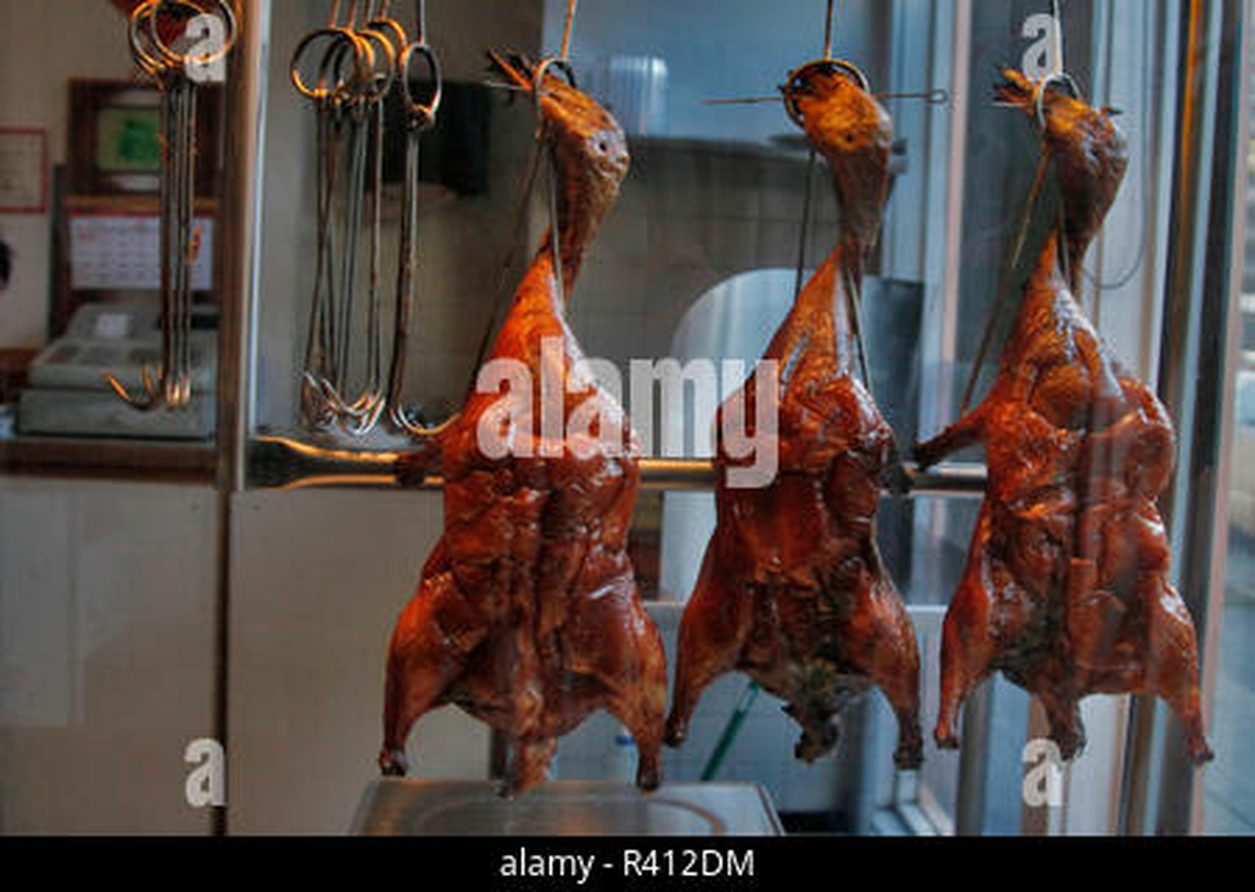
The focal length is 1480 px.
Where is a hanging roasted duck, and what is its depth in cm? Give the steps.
Location: (536, 514)
Opposite edges: (514, 793), (575, 90)
Size in pixels = √((575 - 514)² + (793 - 90)²) = 706 px
Actual size ≈ 50.4 cm
Distance = focal length × actual size / size in pixels = 1480 × 50.4 / 706 = 105.7 cm
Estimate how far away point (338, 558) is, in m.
1.501
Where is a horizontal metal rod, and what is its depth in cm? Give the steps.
Location: (389, 472)
Opposite edges: (249, 466), (980, 483)
Size in pixels = √((980 - 249)² + (483 - 466)²) = 731 px
Actual size ≈ 57.1 cm
Distance = focal length × actual size / size in pixels = 1480 × 57.1 / 731 = 115.6 cm
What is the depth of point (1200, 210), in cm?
131.5
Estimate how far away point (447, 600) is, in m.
1.056
